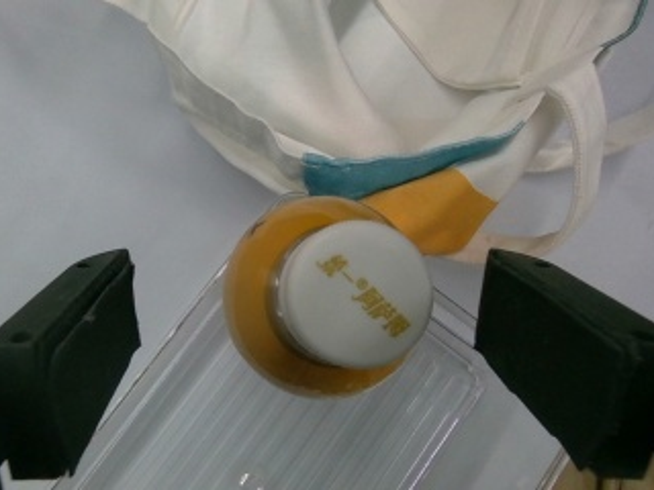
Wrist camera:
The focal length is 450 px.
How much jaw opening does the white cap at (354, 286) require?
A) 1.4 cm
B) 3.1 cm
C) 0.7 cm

B) 3.1 cm

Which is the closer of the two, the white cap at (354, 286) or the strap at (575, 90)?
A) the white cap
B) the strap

A) the white cap

